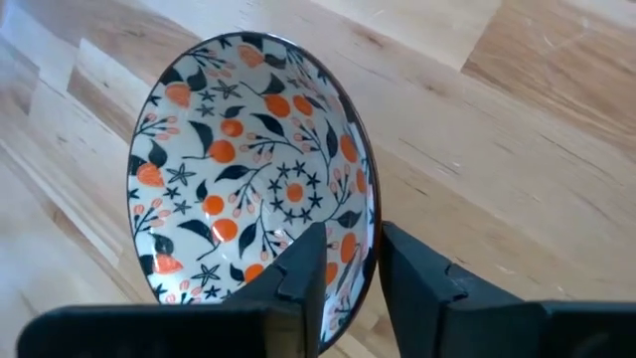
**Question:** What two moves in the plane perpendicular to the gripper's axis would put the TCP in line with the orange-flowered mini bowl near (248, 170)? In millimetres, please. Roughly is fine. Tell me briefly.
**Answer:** Translate 47 mm left and 6 mm up.

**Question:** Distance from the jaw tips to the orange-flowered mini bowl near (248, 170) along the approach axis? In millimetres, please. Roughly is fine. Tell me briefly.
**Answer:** Roughly 50 mm.

